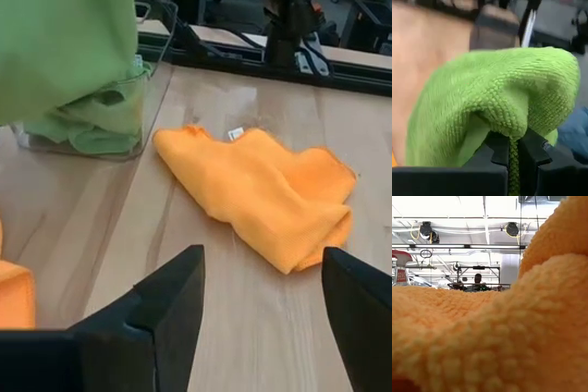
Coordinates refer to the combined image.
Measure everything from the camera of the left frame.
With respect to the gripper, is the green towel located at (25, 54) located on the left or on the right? left
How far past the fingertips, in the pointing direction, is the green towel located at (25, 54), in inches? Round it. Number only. 8
